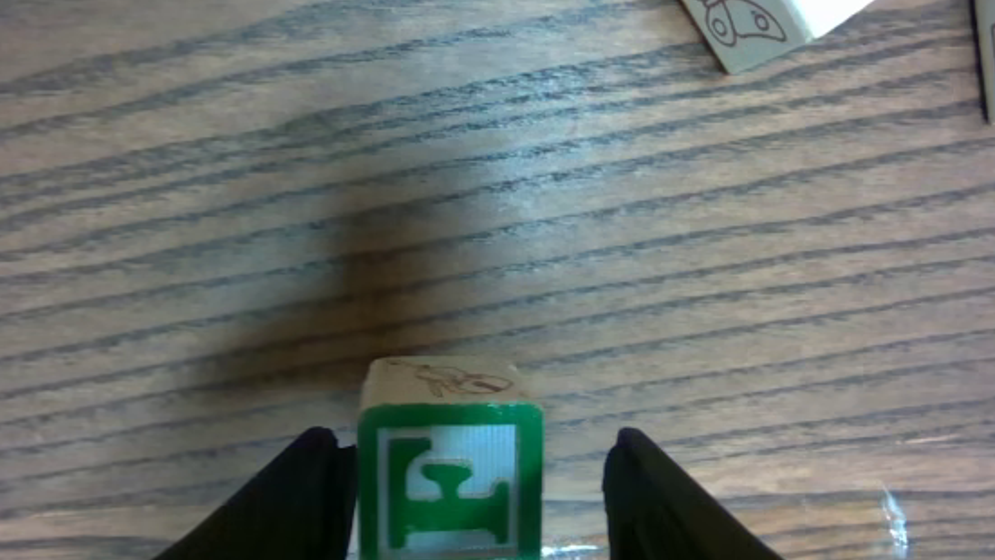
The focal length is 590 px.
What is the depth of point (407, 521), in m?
0.08
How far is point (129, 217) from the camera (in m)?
0.12
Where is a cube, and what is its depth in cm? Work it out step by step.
Pixel: (452, 416)
Edge pixels: (360, 466), (542, 466)
Size in pixels = 542 - 360 = 182 px
Physical size ≈ 2.6 cm
Distance = focal length × physical size / size in pixels = 590 × 2.6 / 182 = 8.4 cm
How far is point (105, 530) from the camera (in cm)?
12.1
